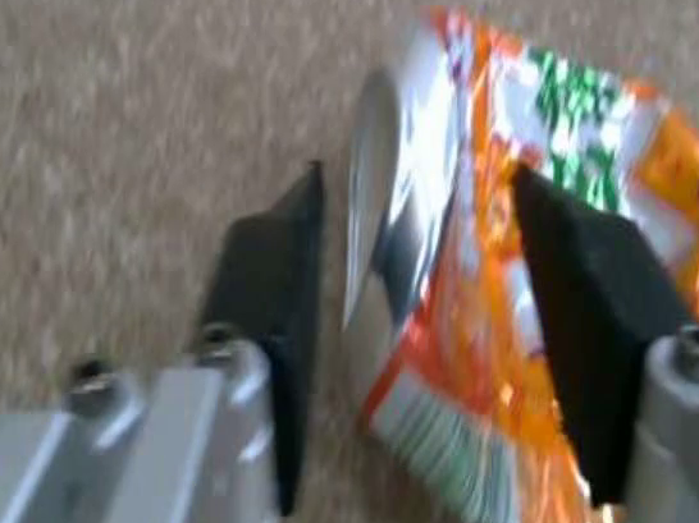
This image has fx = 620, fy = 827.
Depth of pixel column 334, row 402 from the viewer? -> Around 16.2cm.
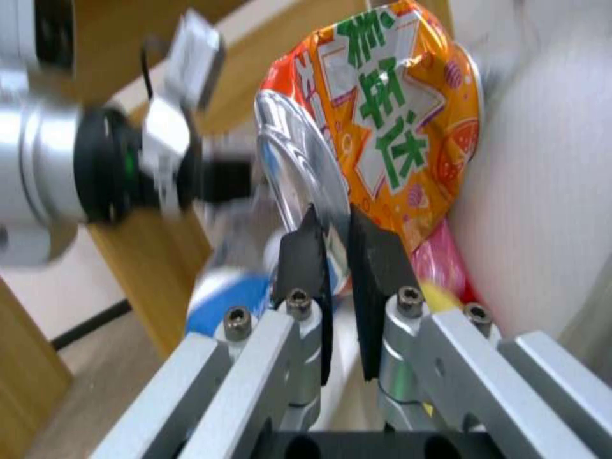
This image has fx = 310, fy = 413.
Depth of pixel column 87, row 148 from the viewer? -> Around 18.7cm.
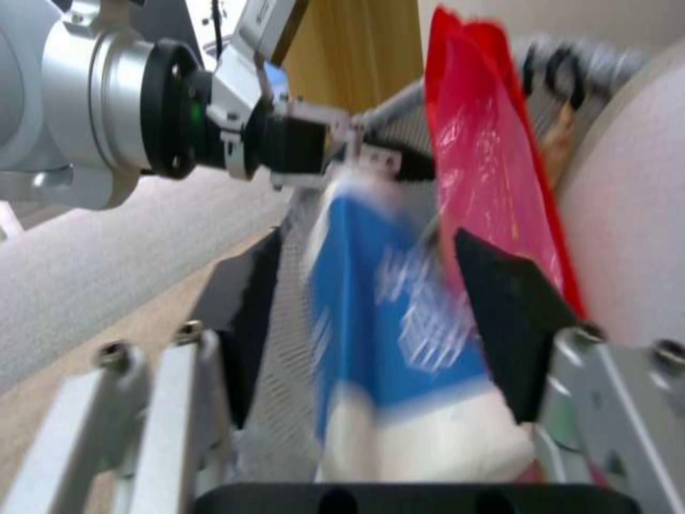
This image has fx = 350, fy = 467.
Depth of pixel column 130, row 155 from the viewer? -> Around 20.0cm.
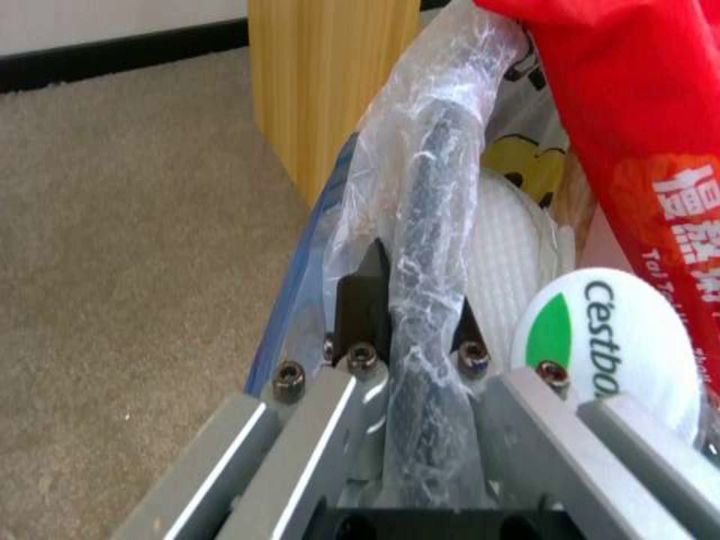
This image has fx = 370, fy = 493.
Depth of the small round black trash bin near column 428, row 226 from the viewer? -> Around 9.3cm.
